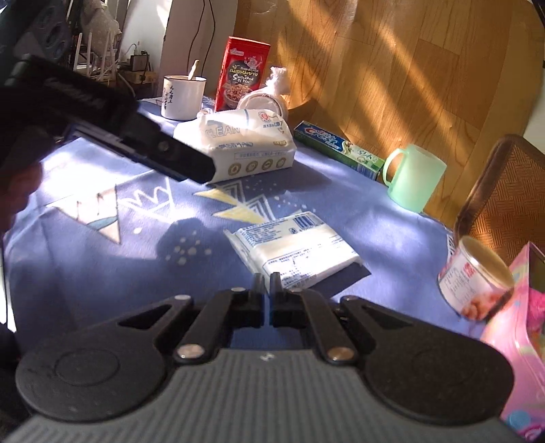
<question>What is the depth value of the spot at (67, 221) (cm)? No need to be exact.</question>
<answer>18</answer>
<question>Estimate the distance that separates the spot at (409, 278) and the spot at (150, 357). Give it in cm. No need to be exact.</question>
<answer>25</answer>
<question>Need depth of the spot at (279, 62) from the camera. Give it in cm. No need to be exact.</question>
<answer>55</answer>
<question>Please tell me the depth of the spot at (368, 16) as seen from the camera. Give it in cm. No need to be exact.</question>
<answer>37</answer>
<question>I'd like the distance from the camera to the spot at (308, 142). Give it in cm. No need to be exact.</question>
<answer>50</answer>
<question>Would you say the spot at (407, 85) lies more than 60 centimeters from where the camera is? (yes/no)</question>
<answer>No</answer>
